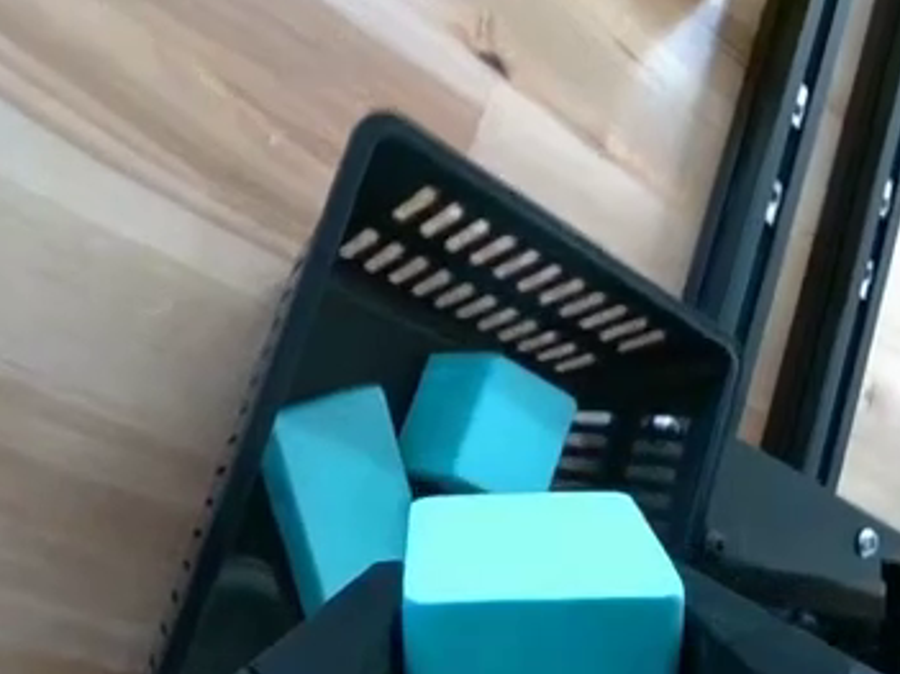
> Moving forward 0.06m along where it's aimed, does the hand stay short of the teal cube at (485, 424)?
Yes
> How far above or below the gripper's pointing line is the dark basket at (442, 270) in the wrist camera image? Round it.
Up by 0.03m
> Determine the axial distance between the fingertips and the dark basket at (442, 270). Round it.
0.10m
